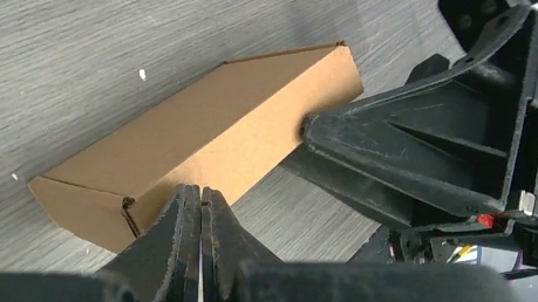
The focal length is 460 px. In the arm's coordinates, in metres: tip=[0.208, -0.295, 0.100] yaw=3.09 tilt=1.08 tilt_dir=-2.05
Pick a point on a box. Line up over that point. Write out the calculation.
Box: at (216, 136)
Going straight down, the gripper lands at: (86, 187)
Error right in the image ≈ 0.013 m
Error up in the image ≈ 0.021 m
Image right, in the arm's axes = (cos(yaw), sin(yaw)) = (cos(3.09), sin(3.09)) = (-0.999, 0.052)
Image up, in the arm's axes = (-sin(yaw), cos(yaw)) = (-0.052, -0.999)
Move = error right * image right + error up * image up = 0.013 * (-0.999, 0.052) + 0.021 * (-0.052, -0.999) = (-0.014, -0.020) m
Goal = tip + move = (0.208, -0.295) + (-0.014, -0.020) = (0.194, -0.315) m
Distance to move = sqrt((-0.014)^2 + (-0.020)^2) = 0.024 m
Already lined up (within 0.02 m)? 0.024 >= 0.02, so no
